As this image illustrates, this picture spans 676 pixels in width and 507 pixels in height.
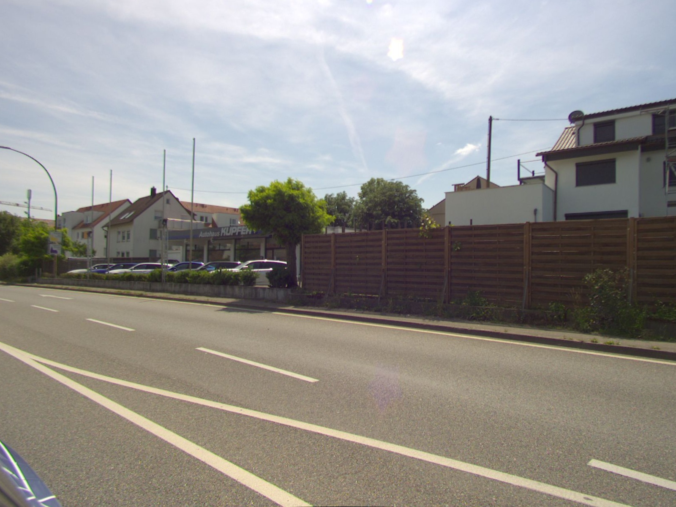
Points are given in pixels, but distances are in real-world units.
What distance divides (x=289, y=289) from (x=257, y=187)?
12.0 ft

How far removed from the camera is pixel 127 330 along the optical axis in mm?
9558

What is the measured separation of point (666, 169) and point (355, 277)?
1671 cm

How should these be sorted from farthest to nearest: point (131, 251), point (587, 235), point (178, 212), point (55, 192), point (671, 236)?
point (178, 212) → point (131, 251) → point (55, 192) → point (587, 235) → point (671, 236)

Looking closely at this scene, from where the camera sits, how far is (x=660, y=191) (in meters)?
20.4

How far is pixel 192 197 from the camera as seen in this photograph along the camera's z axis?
20.3 meters

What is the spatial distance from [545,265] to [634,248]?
159cm

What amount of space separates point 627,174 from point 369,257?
50.7ft

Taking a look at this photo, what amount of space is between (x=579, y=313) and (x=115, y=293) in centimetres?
2032

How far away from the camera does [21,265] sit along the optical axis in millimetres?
36270

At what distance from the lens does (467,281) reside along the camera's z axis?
985 centimetres

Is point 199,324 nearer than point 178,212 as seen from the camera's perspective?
Yes

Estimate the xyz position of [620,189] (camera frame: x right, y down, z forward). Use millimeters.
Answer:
(13410, -2961, 19733)

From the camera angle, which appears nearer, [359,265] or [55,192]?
[359,265]

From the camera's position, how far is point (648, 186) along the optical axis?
20699 millimetres

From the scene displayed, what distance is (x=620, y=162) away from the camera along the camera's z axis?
64.9ft

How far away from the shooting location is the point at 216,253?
45.0 meters

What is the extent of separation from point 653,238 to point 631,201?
1449cm

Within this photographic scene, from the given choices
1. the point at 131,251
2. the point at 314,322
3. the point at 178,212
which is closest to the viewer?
the point at 314,322

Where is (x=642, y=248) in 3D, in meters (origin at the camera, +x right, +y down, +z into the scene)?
(5.62, -0.09, 7.65)

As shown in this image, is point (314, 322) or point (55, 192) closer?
point (314, 322)

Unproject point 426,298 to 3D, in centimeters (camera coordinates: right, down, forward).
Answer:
(222, 109, 1056)

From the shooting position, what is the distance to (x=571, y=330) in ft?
25.6
